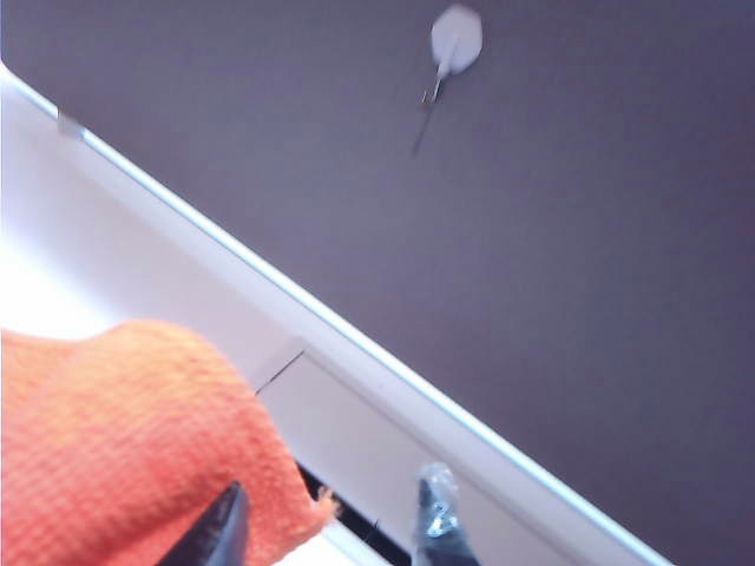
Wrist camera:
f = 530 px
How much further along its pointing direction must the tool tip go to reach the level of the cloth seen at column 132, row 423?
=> That'd be 2.4 centimeters.
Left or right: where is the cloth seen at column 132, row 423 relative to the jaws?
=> Looks like left.
